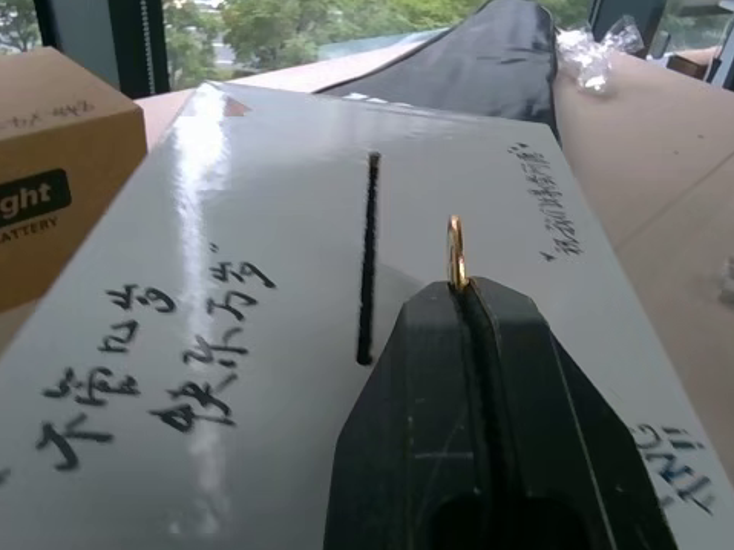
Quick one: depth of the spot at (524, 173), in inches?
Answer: 6.9
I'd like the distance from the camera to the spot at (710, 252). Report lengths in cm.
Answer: 41.1
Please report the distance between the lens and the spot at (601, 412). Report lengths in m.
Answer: 0.065
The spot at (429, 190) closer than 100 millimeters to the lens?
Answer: no
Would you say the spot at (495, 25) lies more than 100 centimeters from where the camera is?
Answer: no
